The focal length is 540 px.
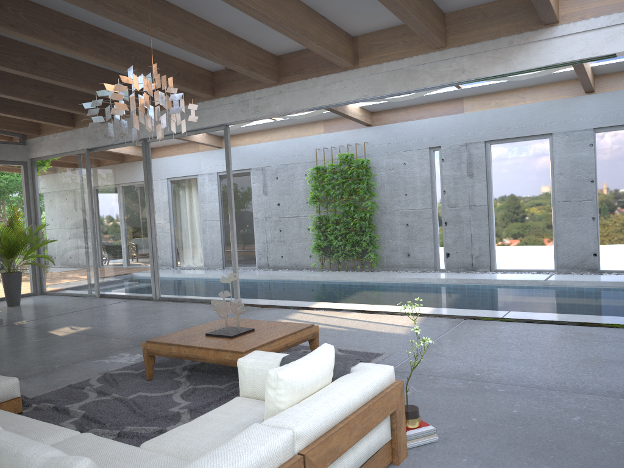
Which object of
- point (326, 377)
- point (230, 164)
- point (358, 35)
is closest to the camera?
point (326, 377)

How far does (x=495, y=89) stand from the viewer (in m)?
9.93

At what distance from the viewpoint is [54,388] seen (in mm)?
4535

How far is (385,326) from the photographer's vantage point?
6.14 metres

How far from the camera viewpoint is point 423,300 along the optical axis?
8.04 meters

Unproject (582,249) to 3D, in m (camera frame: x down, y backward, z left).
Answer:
(0.27, -9.41, -4.72)

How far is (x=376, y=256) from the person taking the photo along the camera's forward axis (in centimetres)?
1134

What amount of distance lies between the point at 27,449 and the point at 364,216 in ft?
33.1

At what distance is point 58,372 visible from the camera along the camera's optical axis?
16.5 ft

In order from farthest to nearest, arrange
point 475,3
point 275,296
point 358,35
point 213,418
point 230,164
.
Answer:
1. point 275,296
2. point 230,164
3. point 358,35
4. point 475,3
5. point 213,418

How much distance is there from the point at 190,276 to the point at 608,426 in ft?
22.2

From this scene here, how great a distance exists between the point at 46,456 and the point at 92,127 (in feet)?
9.16

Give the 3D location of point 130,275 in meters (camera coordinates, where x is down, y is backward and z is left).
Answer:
(0.74, -9.59, 3.23)

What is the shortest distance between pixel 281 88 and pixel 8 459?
20.7 ft

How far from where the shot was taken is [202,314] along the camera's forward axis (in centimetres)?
764

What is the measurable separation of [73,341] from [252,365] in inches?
158

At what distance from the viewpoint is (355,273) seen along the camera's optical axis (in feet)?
36.8

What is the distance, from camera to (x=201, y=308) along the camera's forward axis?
811 centimetres

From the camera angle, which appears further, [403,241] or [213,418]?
[403,241]

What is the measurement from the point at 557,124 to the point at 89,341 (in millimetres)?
8250

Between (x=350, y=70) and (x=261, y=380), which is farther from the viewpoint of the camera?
(x=350, y=70)

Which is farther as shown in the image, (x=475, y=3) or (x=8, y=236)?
(x=8, y=236)

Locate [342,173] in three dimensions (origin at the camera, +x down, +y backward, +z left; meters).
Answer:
(-1.29, -11.61, -0.65)
